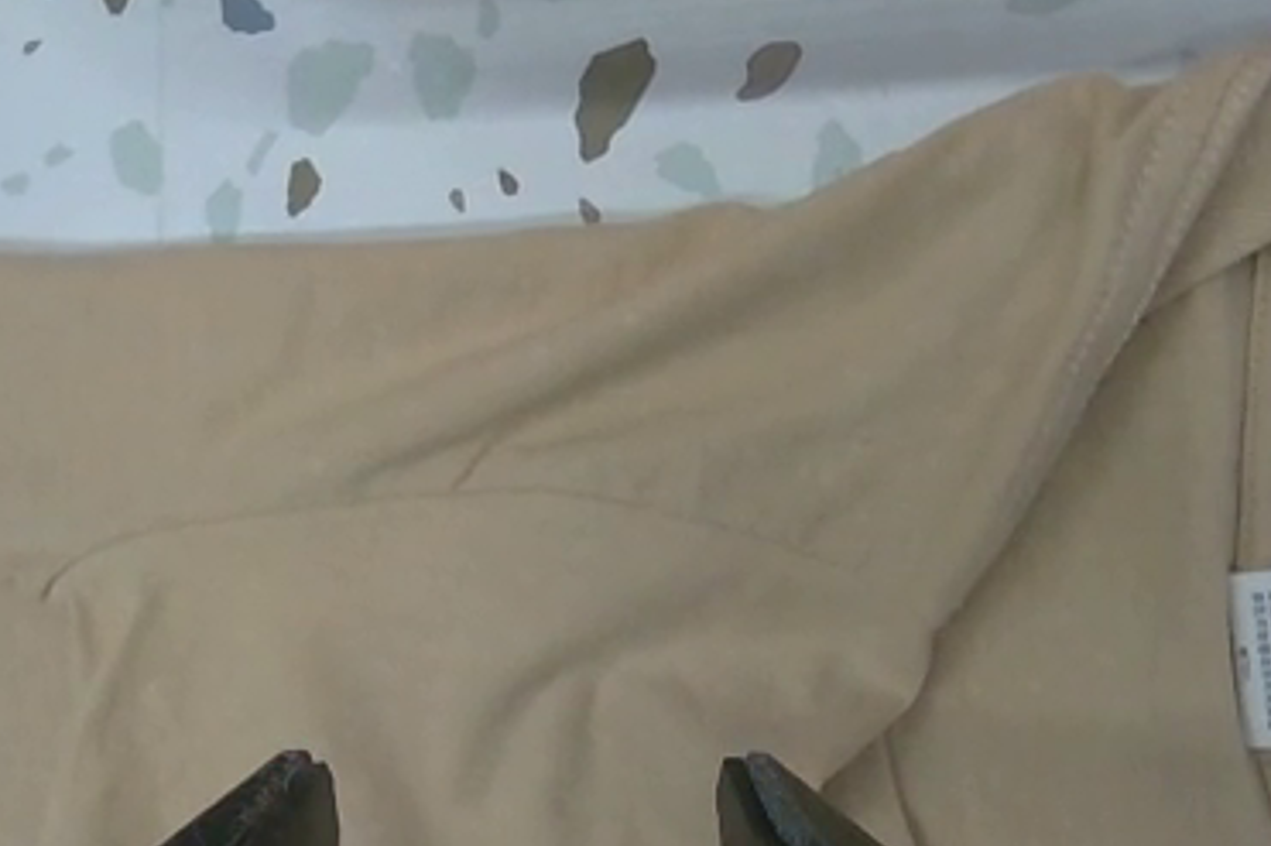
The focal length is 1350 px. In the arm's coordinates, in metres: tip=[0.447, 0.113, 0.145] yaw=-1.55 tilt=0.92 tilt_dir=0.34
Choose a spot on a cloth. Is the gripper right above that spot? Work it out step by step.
Cloth: at (525, 529)
Where the gripper would land: (777, 698)
Gap right in the image ≈ -0.054 m
Gap up in the image ≈ 0.035 m
Image right, in the arm's axes = (cos(yaw), sin(yaw)) = (cos(-1.55), sin(-1.55)) = (0.021, -1.000)
Image up, in the arm's axes = (-sin(yaw), cos(yaw)) = (1.000, 0.021)
Move = gap right * image right + gap up * image up = -0.054 * (0.021, -1.000) + 0.035 * (1.000, 0.021) = (0.034, 0.055) m
New position = tip + move = (0.447, 0.113) + (0.034, 0.055) = (0.481, 0.168) m
Distance to move = sqrt(0.034^2 + 0.055^2) = 0.065 m
Lined up (within 0.02 m)? 0.065 >= 0.02, so no
